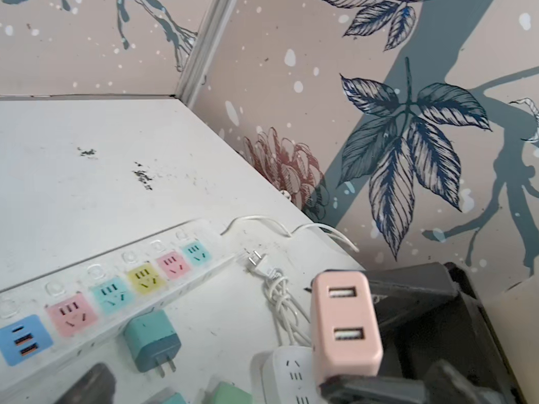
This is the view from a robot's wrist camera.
- If the two objects were slid sideways until they lined up along the camera's line of sight, which would block the other from view, the white power strip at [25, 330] or the pink plug?
A: the white power strip
B: the pink plug
- B
- Sweeping across the image from its left edge, which of the pink plug or the white power strip would the gripper draw level with first?
A: the pink plug
B: the white power strip
- B
- After a quarter turn clockwise, is the pink plug below or above the white power strip?
A: below
B: above
- A
- Does the pink plug fail to be nearer the lens than the white power strip?
A: yes
B: no
- B
